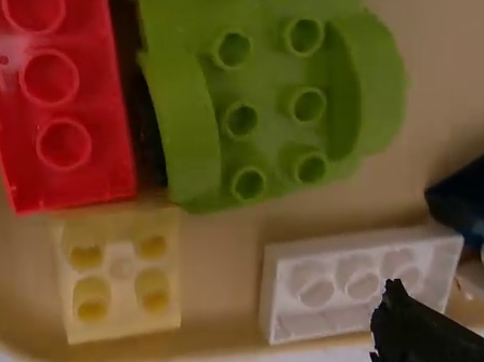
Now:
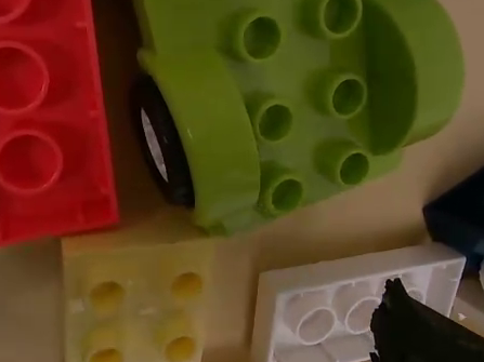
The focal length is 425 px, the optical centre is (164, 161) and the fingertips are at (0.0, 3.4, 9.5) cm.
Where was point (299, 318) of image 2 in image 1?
[300, 286]
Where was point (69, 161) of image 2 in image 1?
[97, 144]
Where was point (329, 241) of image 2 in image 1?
[331, 219]
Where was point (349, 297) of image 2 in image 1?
[348, 270]
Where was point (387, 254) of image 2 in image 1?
[387, 232]
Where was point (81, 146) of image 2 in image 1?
[106, 131]
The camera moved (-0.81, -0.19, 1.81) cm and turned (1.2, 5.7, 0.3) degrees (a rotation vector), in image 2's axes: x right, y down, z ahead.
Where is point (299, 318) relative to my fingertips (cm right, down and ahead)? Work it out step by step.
In image 1: (300, 286)
Lens distortion: small
Without the rotation = (300, 286) rotated by (-1.2, -5.7, -0.3) degrees = (256, 292)
Shift in x = 256 - 299 = -43 px
Pixels from centre = 256 - 164 = 92 px
Depth = (focal length * move right - pixels from centre * move ahead) / shift = (425 * (-0.81) - 92 * 1.81) / (-43) = (-344.25 - 166.52) / (-43) = -510.77 / (-43) = 11.9 cm
Right of the camera = (x - centre x) * depth / focal length = (299 - 164) * 11.9 / 425 = 3.8 cm
Down from the camera = (y - centre y) * depth / focal length = (318 - 161) * 11.9 / 425 = 4.4 cm
Offset = (right, down, depth) - fingertips = (3.8, 4.4, 11.9) - (0.0, 3.4, 9.5) = (3.8, 1.0, 2.4) cm
Would the fingertips close on that exact spot? no
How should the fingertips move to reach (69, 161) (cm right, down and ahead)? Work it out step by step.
In image 1: (97, 144)
Lens distortion: small
Without the rotation = (97, 144) rotated by (-1.2, -5.7, -0.3) degrees = (53, 153)
Shift in x = 53 - 69 = -16 px
Pixels from centre = 53 - 164 = -111 px
Depth = (focal length * move right - pixels from centre * move ahead) / shift = (425 * (-0.81) - (-111) * 1.81) / (-16) = (-344.25 - (-200.91)) / (-16) = -143.34 / (-16) = 9.0 cm
Right of the camera = (x - centre x) * depth / focal length = (69 - 164) * 9.0 / 425 = -2.0 cm
Down from the camera = (y - centre y) * depth / focal length = (161 - 161) * 9.0 / 425 = 0.0 cm
Offset = (right, down, depth) - fingertips = (-2.0, 0.0, 9.0) - (0.0, 3.4, 9.5) = (-2.0, -3.4, -0.5) cm
Would the fingertips close on that exact spot? no
